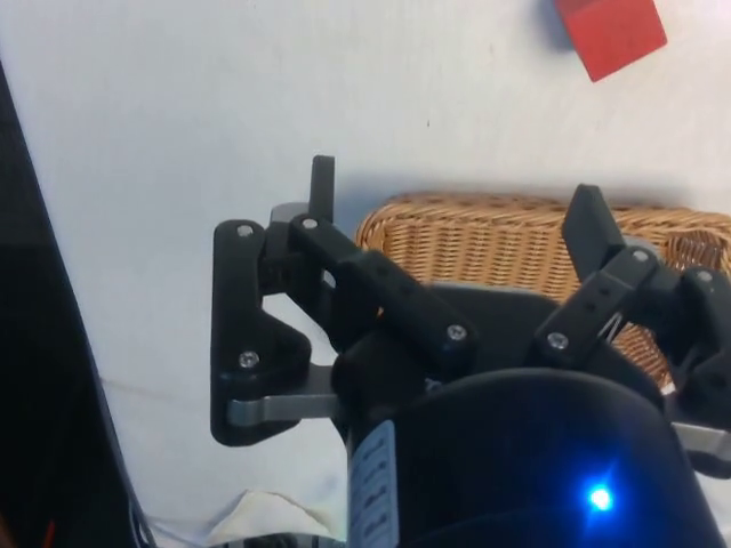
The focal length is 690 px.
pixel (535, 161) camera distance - 532 mm
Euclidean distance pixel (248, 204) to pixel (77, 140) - 131 mm
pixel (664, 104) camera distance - 501 mm
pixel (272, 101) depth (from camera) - 493 mm
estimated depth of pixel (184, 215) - 559 mm
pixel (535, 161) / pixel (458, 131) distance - 66 mm
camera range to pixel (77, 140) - 512 mm
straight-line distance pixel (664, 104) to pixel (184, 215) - 371 mm
